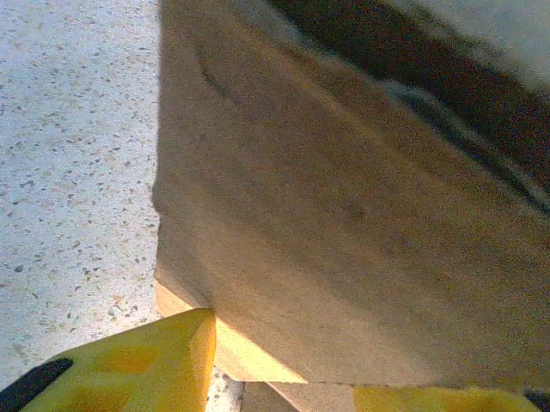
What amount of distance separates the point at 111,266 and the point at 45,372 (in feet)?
0.352

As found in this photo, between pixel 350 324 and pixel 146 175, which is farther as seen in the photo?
pixel 146 175

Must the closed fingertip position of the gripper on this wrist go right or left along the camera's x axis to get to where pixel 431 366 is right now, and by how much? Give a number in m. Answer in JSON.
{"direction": "right", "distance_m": 0.025}

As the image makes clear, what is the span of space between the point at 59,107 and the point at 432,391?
21.9 cm

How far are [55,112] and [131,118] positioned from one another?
4.0 cm

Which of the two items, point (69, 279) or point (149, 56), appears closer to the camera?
point (69, 279)

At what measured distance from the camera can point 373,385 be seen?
6.8 cm

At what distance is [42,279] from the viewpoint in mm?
150

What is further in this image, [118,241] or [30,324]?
[118,241]

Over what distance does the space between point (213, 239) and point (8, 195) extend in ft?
0.489

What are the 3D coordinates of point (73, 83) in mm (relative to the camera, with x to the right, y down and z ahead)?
(-121, -73, 199)

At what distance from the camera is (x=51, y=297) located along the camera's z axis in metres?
0.148

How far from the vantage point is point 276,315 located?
0.249ft

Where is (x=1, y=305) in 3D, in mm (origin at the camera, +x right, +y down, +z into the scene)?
(-117, 43, 141)

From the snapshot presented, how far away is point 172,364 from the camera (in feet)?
0.206

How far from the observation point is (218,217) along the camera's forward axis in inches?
2.52

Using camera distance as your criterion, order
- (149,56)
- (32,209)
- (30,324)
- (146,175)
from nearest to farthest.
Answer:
(30,324)
(32,209)
(146,175)
(149,56)

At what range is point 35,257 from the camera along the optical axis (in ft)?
0.501

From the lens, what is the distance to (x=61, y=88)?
0.642ft

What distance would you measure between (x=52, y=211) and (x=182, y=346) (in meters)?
0.133

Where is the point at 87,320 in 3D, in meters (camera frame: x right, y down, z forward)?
(-0.084, 0.051, 0.147)

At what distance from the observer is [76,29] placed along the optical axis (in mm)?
218

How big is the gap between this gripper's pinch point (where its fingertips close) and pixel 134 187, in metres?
0.126

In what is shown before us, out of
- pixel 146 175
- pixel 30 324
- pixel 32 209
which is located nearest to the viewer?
pixel 30 324

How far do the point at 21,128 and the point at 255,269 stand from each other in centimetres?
18.0

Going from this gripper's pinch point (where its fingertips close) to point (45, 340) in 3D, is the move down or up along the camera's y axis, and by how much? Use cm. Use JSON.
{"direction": "down", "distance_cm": 2.3}

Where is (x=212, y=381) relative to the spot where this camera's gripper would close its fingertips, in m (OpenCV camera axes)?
(-0.030, 0.046, 0.058)
